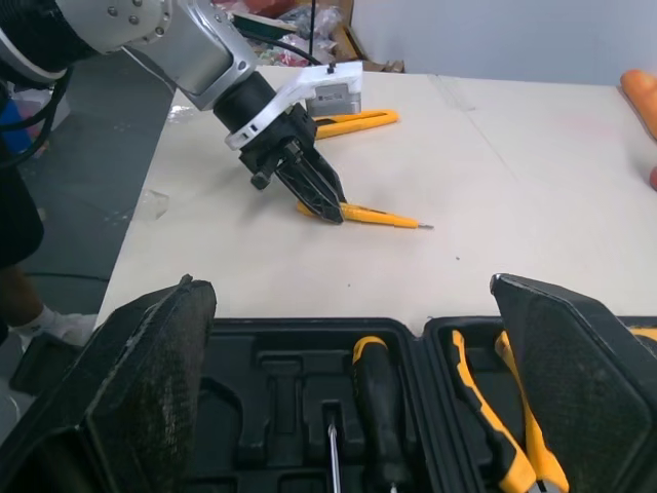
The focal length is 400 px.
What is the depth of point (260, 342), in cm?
24.8
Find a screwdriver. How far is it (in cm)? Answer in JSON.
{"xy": [377, 385], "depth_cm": 22.5}
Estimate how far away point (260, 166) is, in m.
0.319
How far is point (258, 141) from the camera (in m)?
0.307
